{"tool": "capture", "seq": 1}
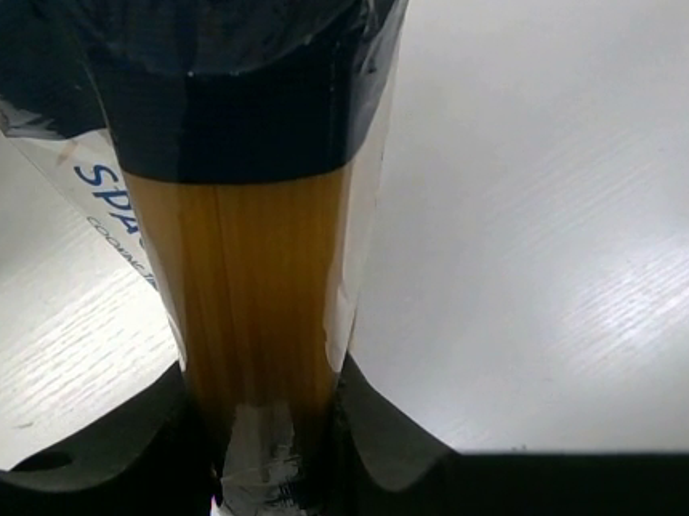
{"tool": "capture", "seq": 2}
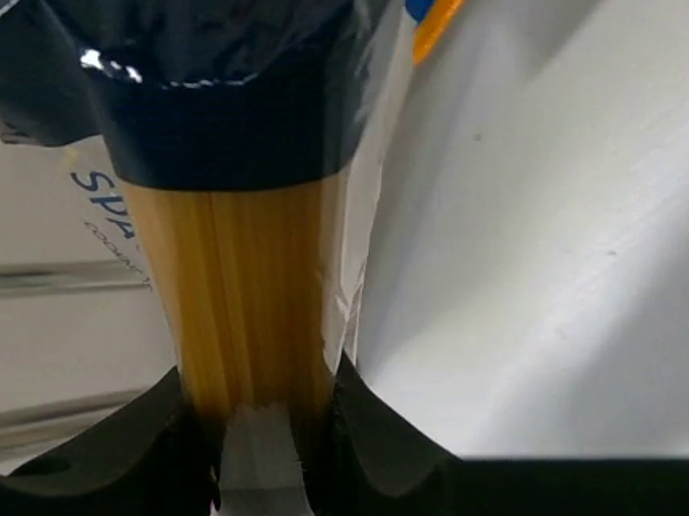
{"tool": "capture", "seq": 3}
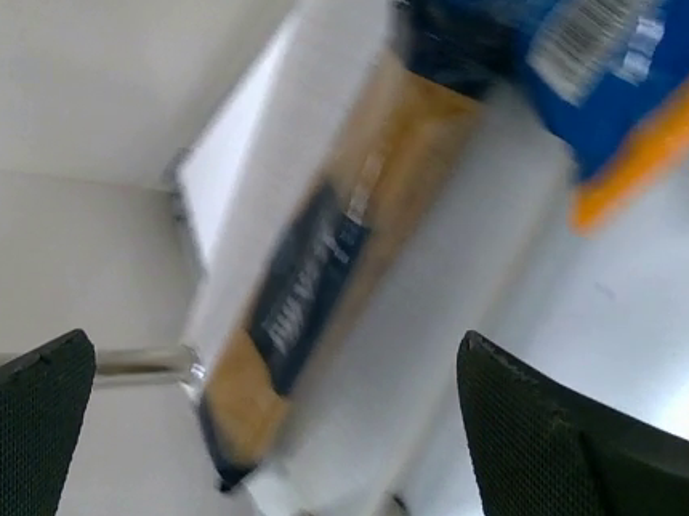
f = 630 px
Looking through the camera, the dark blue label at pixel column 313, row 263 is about 29.9 cm away.
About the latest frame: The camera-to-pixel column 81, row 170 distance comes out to 59.3 cm.
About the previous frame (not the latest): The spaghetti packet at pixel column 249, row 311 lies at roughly 8.2 cm from the camera.
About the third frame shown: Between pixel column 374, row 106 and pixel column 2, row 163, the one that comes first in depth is pixel column 374, row 106.
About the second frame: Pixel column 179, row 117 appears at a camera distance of 6.4 cm.
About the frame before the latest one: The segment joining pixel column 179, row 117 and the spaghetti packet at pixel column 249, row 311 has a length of 2.8 cm.
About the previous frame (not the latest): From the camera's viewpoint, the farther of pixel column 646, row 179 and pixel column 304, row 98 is pixel column 646, row 179.
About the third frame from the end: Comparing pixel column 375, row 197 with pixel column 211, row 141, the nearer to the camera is pixel column 211, row 141.
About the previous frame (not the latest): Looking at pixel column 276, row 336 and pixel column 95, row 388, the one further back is pixel column 95, row 388.
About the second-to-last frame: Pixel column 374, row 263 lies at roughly 43.7 cm from the camera.
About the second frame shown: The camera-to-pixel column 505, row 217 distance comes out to 36.3 cm.
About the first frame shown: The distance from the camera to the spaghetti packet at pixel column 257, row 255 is 7.7 cm.
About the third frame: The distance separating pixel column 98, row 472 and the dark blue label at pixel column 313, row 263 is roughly 30.5 cm.
